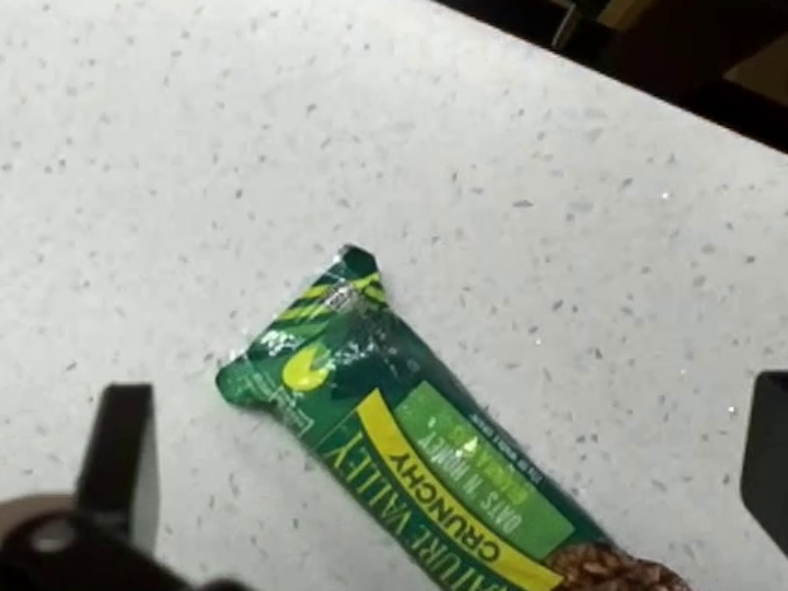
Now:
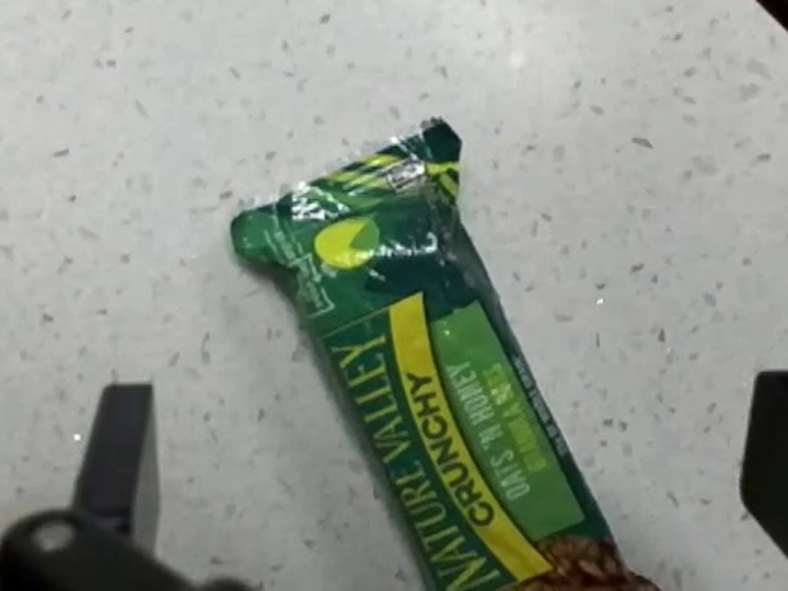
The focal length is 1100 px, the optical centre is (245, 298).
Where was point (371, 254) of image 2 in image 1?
[327, 370]
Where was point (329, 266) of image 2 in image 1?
[297, 391]
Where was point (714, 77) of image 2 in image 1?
[562, 132]
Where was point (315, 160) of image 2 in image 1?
[268, 306]
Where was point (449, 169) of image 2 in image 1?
[371, 280]
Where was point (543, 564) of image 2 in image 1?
[555, 577]
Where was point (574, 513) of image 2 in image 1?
[565, 526]
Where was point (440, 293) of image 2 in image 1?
[392, 383]
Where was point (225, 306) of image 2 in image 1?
[238, 446]
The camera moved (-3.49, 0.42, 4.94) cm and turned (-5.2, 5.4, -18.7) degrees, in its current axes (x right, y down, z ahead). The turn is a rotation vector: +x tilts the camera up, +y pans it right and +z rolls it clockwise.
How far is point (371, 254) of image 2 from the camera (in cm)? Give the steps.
Match in image 1: (327, 370)
Lens distortion: small
Corrected for the turn = (327, 370) rotated by (5.2, -5.4, 18.7) degrees = (214, 277)
Parallax in x = 214 − 371 = -157 px
Pixels from centre = 214 − 245 = -31 px
Depth = (focal length × move right − pixels from centre × move ahead) / parallax = (1100 × (-3.49) − (-31) × 4.94) / (-157) = (-3839 − (-153.14)) / (-157) = -3685.86 / (-157) = 23.5 cm
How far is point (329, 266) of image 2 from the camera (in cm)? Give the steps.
Match in image 1: (297, 391)
Lens distortion: small
Corrected for the turn = (297, 391) rotated by (5.2, -5.4, 18.7) degrees = (179, 288)
Parallax in x = 179 − 329 = -150 px
Pixels from centre = 179 − 245 = -66 px
Depth = (focal length × move right − pixels from centre × move ahead) / parallax = (1100 × (-3.49) − (-66) × 4.94) / (-150) = (-3839 − (-326.04)) / (-150) = -3512.96 / (-150) = 23.4 cm
